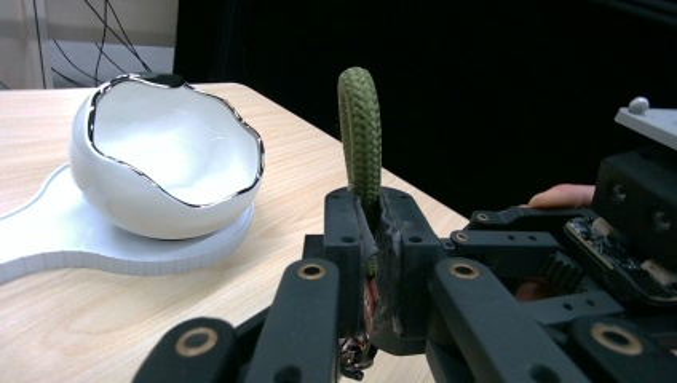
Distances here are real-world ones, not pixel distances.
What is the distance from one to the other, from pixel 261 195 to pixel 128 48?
1.631 metres

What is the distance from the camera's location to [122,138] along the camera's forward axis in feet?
0.858

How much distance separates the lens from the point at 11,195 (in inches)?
10.91

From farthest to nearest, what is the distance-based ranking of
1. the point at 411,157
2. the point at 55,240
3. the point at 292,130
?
1. the point at 411,157
2. the point at 292,130
3. the point at 55,240

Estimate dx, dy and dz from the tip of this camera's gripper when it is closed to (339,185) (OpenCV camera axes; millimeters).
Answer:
(-9, -15, 345)

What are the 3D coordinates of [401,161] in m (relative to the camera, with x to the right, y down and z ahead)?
(0.189, -0.089, 1.042)

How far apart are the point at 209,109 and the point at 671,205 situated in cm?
30.6

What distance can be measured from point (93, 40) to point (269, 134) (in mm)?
1465

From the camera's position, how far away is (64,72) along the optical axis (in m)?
1.477

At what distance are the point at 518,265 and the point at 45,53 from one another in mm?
1845

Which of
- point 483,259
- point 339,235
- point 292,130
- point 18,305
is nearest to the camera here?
point 339,235

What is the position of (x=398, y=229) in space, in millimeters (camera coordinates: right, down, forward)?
(14, 9, 84)

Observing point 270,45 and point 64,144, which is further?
point 270,45

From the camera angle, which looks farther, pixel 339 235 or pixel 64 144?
pixel 64 144

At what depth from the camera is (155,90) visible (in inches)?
10.24

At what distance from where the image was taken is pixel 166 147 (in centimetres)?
30.4

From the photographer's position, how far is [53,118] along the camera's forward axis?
0.381 m

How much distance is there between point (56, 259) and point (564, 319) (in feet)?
0.965

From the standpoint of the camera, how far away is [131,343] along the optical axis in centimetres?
21.4

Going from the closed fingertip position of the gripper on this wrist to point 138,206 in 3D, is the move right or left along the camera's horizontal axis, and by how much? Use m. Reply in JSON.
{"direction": "left", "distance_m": 0.137}

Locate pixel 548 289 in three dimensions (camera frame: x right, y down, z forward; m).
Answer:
(0.102, 0.048, 0.168)

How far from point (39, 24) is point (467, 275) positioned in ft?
5.974

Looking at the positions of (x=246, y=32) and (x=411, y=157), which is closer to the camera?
(x=411, y=157)

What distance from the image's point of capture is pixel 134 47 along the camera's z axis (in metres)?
1.604

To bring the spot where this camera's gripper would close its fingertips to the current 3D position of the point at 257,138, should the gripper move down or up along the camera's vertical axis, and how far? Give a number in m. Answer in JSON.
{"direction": "up", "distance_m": 0.054}

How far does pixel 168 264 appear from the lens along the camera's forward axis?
25.9cm

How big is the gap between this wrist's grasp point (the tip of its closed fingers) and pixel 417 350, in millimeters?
54
